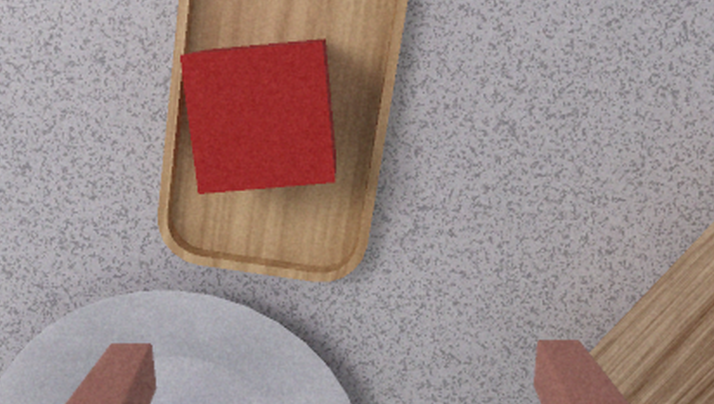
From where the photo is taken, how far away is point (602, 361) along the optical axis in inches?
13.32

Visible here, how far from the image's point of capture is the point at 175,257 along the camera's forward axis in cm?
33.8

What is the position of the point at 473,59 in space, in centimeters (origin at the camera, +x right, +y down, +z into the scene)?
(5.0, -6.0, 32.0)

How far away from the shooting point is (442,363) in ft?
1.16

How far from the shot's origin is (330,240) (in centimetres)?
33.4

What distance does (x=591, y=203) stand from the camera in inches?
13.22

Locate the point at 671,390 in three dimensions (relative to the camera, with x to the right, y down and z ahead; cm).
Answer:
(11.8, 7.1, 28.9)

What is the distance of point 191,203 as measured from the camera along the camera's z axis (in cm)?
32.9

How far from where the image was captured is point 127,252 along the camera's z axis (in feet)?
1.11

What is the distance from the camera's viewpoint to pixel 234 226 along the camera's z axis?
332 millimetres
